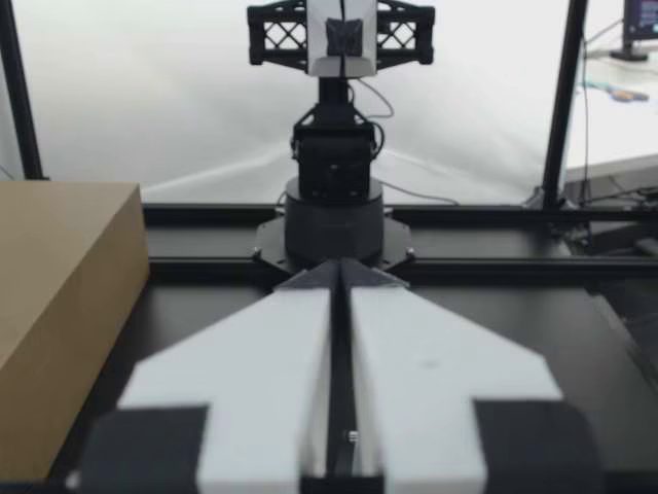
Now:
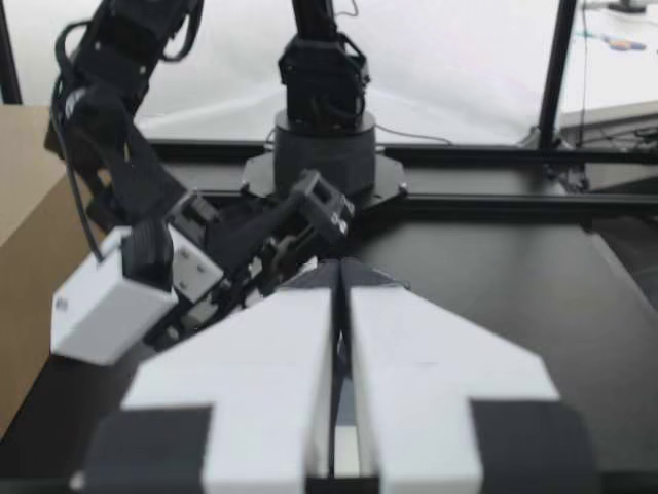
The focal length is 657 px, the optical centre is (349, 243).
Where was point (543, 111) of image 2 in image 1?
[547, 170]
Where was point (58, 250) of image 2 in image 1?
[78, 329]
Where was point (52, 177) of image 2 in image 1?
[73, 259]
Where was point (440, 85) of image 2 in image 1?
[446, 145]
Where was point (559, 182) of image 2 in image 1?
[564, 242]
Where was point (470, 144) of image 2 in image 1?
[476, 204]
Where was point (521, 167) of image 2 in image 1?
[526, 227]
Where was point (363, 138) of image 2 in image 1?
[372, 206]
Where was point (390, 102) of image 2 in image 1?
[397, 160]
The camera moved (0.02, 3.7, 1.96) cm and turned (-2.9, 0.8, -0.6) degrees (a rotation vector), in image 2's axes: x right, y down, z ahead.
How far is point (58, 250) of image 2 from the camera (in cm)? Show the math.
Same point in image 1: (78, 329)
Lens distortion: small
With the camera's turn undone = (78, 329) rotated by (2.9, -0.8, 0.6) degrees = (68, 293)
Disparity in y = 293 - 250 = 43 px
Pixels from centre = 293 - 243 = 50 px
Depth = (focal length × move down - pixels from centre × move ahead) / disparity = (657 × 3.7 - 50 × 1.96) / 43 = (2430.9 - 98) / 43 = 2332.9 / 43 = 54.3 cm
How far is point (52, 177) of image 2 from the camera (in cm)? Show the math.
Same point in image 1: (73, 259)
Lens distortion: small
With the camera's turn undone = (73, 259) rotated by (2.9, -0.8, 0.6) degrees = (62, 223)
Disparity in y = 223 - 177 = 46 px
Pixels from centre = 223 - 243 = -20 px
Depth = (focal length × move down - pixels from centre × move ahead) / disparity = (657 × 3.7 - (-20) × 1.96) / 46 = (2430.9 - (-39.2)) / 46 = 2470.1 / 46 = 53.7 cm
